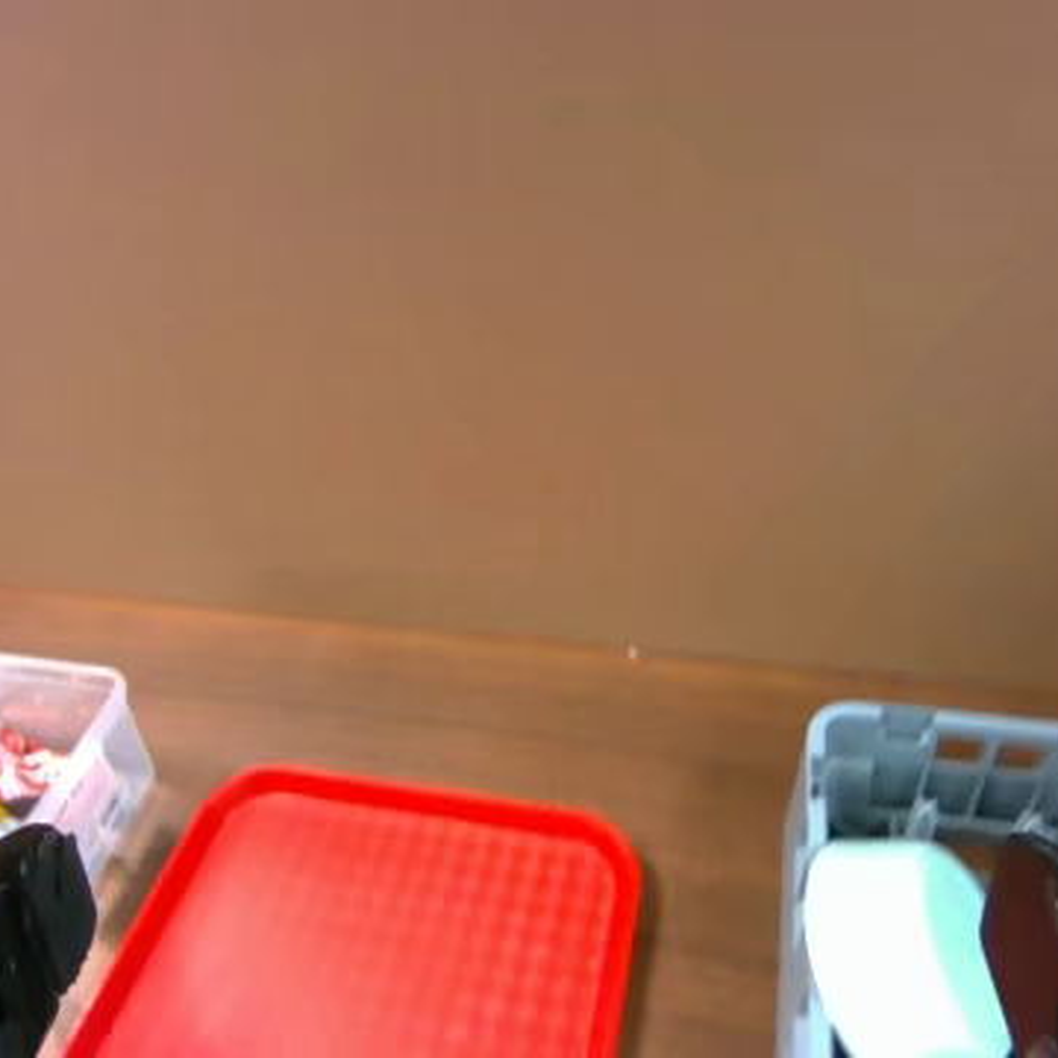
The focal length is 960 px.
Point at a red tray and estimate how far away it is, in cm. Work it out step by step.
Pixel: (383, 915)
Edge pixels: (142, 912), (636, 912)
Size in the image = 636 - 142 = 494 px
True size ~ 30.2 cm
Distance from the camera = focal length * true size / size in the image = 960 * 30.2 / 494 = 58.7 cm
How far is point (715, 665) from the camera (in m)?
0.713
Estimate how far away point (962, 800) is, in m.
0.565
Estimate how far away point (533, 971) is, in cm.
54.5
